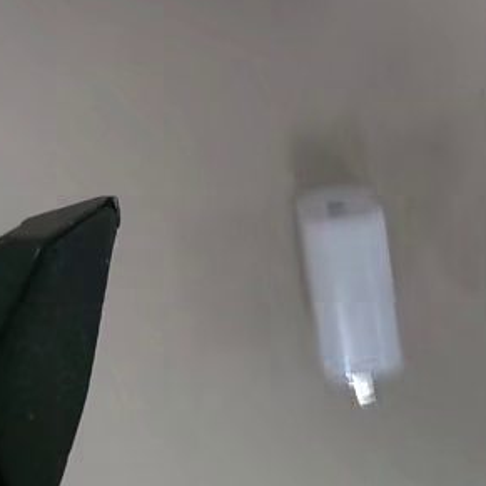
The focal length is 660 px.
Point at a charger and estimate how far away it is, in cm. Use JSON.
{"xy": [346, 286], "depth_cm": 18.2}
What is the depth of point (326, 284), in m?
0.184
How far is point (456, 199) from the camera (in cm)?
21.0
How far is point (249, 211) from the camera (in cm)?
20.6
